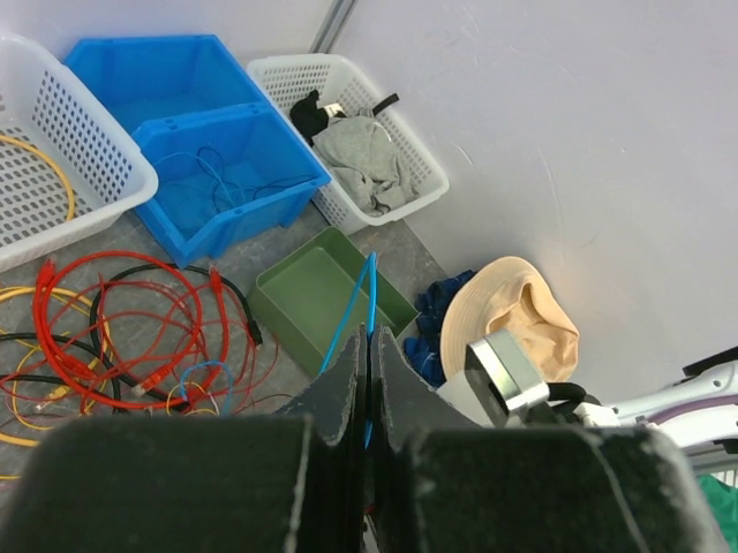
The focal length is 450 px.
Identify whichever of pixel (517, 358) and pixel (691, 142) lies farther from the camera.
=> pixel (691, 142)
Identify whichever of pixel (10, 468) and pixel (254, 285) lies farther from the camera.
=> pixel (254, 285)
Identify whichever of pixel (293, 372) and pixel (84, 287) lies farther from the camera.
=> pixel (293, 372)
Not the pixel distance, the real one: how far is pixel (691, 142) from pixel (84, 287), in millimetres?
=> 801
What's the depth to pixel (107, 295), in millimetres?
=> 540
Now find how far pixel (254, 285) is from pixel (293, 372). (in millimetres)
=> 132
